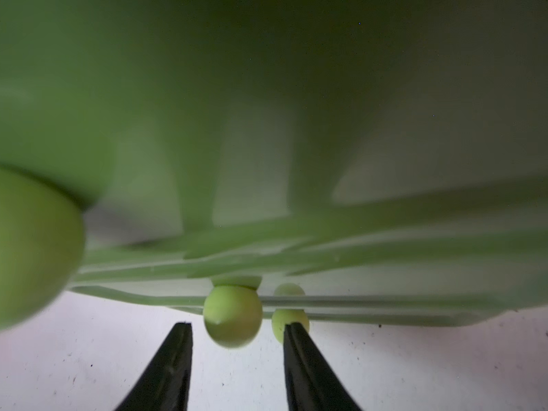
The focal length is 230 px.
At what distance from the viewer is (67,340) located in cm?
28.2

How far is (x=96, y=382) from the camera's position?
0.776 feet

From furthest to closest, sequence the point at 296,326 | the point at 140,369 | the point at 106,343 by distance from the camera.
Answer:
1. the point at 106,343
2. the point at 140,369
3. the point at 296,326

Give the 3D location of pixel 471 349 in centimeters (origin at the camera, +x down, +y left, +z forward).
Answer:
(7.9, -11.5, 15.5)

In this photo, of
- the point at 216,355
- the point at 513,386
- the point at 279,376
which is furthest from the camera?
the point at 216,355

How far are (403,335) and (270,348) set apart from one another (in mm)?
96

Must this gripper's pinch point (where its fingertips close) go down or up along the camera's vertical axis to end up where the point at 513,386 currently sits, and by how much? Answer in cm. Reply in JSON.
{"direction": "down", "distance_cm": 3.9}

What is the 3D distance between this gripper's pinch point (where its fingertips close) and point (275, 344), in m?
0.113

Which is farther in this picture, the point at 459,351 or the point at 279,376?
the point at 279,376

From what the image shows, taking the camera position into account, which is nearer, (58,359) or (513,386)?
(513,386)

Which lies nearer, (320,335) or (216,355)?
(320,335)

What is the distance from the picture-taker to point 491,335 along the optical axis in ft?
0.508

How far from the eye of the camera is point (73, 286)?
0.378 feet

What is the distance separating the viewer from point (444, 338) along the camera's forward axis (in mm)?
160

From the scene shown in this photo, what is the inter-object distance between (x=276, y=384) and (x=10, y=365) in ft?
1.461

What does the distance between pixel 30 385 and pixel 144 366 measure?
0.710ft

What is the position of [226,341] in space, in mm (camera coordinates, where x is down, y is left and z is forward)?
(52, 20, 93)

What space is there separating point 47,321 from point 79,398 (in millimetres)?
162

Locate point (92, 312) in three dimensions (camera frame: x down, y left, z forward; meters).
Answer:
(0.140, 0.252, 0.287)

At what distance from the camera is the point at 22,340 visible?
32.0 centimetres

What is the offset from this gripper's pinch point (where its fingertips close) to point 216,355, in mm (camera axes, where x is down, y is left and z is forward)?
(77, 39, 109)

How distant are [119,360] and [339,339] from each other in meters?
0.241

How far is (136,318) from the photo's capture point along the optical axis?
255 mm

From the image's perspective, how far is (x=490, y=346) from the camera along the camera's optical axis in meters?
0.153

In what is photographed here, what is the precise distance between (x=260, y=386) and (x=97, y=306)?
258mm

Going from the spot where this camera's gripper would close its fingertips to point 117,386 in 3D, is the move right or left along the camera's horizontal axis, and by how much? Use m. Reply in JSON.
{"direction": "left", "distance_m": 0.155}

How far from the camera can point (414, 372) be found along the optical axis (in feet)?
0.516
